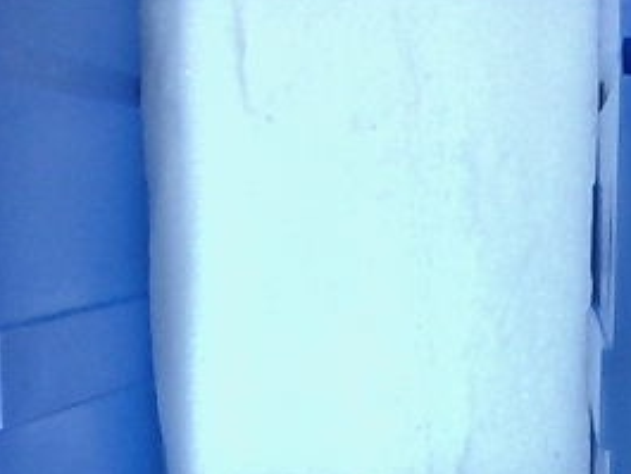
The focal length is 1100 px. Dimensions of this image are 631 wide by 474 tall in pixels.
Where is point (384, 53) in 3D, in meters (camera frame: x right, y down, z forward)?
(0.026, -0.068, 0.419)

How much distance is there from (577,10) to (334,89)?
0.095 metres

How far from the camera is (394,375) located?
1.377 ft

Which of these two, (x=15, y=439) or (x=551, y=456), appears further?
(x=551, y=456)

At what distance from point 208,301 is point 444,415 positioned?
10.0 cm

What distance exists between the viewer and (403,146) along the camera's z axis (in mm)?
418

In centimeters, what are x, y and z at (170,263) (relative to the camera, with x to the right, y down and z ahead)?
(-5.4, 1.0, 43.7)

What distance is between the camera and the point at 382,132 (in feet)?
1.376

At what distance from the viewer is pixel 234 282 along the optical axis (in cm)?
43.2

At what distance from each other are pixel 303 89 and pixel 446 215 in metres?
0.071

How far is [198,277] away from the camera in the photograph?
43.4 cm

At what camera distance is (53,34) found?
1.249 ft

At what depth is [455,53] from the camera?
41.3 cm

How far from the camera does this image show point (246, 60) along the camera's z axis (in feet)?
1.411

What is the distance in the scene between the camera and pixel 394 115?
418mm

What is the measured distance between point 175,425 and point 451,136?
15.3 centimetres

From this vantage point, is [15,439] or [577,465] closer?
[15,439]

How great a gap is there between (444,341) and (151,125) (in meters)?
0.138

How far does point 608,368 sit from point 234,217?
177mm

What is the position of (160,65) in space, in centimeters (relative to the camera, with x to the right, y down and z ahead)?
(-5.7, -6.4, 43.7)

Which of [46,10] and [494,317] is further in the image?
[494,317]
